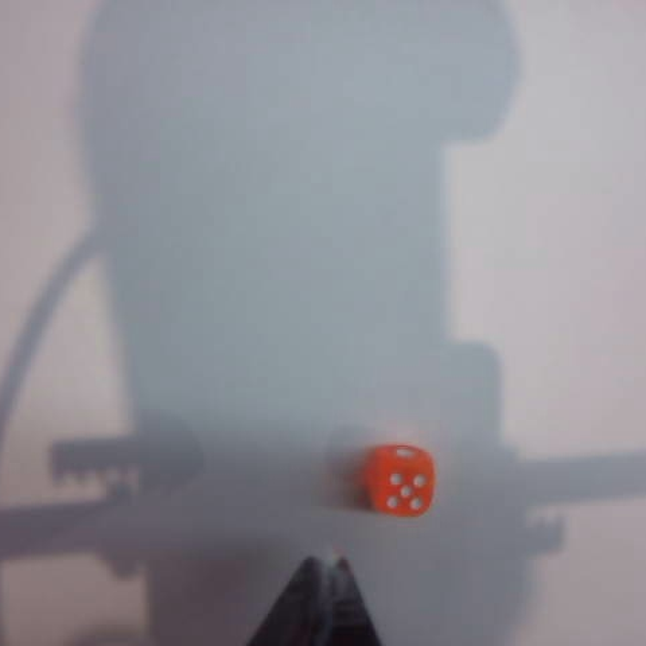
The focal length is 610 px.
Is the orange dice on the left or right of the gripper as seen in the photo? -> right
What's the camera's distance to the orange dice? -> around 12.9cm
